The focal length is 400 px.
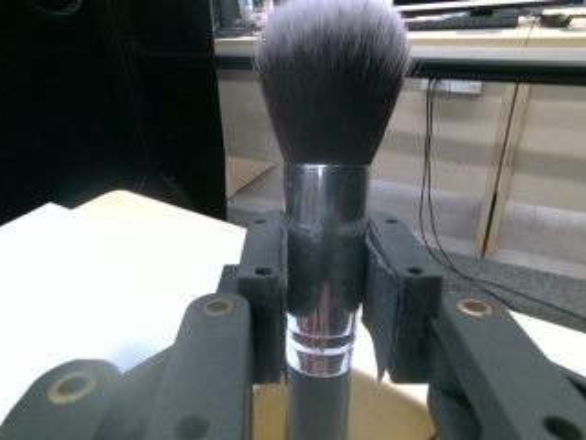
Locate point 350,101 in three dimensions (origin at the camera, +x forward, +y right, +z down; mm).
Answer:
(67, 10, -20)

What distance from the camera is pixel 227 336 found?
0.202 feet

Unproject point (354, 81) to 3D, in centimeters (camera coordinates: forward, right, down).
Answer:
(6.6, 1.0, -2.3)

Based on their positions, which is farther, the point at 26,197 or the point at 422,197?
the point at 422,197

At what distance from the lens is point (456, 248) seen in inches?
60.47

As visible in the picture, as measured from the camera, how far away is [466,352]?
0.058 meters

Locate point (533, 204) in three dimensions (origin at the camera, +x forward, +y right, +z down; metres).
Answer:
(1.285, 0.775, -0.050)

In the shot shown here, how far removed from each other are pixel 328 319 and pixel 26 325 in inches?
14.27

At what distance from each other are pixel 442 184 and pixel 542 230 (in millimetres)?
401

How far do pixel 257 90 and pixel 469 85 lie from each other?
77.5 centimetres

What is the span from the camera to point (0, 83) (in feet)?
3.577

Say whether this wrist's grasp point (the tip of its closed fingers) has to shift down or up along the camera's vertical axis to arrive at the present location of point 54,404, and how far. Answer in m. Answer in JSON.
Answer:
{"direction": "down", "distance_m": 0.018}

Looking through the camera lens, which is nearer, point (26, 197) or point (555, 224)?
point (26, 197)

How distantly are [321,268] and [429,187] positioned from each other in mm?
1430

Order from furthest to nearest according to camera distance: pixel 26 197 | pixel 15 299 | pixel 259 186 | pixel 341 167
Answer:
pixel 259 186, pixel 26 197, pixel 15 299, pixel 341 167

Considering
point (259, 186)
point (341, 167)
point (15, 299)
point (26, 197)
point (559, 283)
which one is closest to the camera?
point (341, 167)

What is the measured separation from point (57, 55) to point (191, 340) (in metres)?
1.475

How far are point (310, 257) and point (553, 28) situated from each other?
56.98 inches

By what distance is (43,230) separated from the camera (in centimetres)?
48.8

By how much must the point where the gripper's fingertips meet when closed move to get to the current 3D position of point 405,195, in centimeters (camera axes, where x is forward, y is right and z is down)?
(139.7, 41.8, -10.0)

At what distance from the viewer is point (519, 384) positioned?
0.051 m

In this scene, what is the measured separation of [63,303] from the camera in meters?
0.366

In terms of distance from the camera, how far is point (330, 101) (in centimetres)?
6.7

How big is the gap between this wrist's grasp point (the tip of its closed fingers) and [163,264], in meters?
0.326

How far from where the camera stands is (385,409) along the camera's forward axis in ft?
0.509

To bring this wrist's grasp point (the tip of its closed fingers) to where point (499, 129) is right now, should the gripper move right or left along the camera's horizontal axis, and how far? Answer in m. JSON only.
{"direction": "right", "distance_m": 0.621}

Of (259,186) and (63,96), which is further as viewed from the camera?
(259,186)
